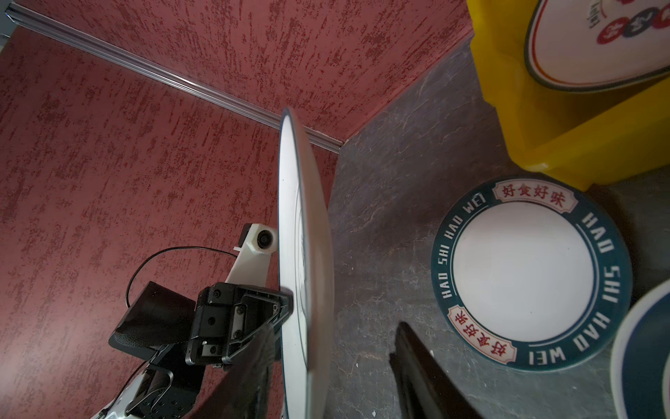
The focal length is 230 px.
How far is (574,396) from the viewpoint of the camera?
7.30 inches

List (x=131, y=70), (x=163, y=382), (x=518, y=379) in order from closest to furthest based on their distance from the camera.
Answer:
(x=518, y=379)
(x=163, y=382)
(x=131, y=70)

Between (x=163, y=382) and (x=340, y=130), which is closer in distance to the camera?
(x=163, y=382)

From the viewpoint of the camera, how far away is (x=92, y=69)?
665mm

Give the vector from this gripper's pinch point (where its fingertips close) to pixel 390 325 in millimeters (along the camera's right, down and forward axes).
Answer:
(102, 141, 300)

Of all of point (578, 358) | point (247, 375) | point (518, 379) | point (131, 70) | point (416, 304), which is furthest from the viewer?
point (131, 70)

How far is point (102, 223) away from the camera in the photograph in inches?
24.91

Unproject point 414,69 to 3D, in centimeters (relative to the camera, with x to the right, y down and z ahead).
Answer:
(18.8, -28.3, 52.8)

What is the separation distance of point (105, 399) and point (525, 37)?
3.460 ft

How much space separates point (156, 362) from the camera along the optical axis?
0.270 meters

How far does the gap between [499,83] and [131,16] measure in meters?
0.774

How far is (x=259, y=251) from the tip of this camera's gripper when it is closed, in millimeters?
211

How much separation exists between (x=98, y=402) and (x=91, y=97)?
2.468 ft

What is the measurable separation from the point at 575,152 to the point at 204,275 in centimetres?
81.0

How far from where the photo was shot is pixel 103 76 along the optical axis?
67.3cm

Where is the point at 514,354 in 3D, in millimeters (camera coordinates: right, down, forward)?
(170, 131, 217)

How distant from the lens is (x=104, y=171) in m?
0.649

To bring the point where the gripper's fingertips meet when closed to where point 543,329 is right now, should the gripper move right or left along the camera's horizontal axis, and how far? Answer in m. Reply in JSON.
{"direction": "right", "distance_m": 0.190}

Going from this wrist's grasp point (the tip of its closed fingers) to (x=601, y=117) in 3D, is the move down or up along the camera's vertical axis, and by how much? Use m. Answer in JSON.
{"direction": "up", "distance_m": 0.098}

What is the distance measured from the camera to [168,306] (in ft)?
0.873

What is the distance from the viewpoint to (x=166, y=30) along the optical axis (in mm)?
568

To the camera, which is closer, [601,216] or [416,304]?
[601,216]

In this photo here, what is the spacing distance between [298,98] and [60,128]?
0.640 metres

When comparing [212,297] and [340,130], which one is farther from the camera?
[340,130]

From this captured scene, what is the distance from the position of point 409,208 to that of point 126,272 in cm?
75.1

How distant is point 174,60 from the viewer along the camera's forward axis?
669mm

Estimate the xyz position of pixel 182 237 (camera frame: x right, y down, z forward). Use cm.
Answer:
(-44.1, 9.5, 69.9)
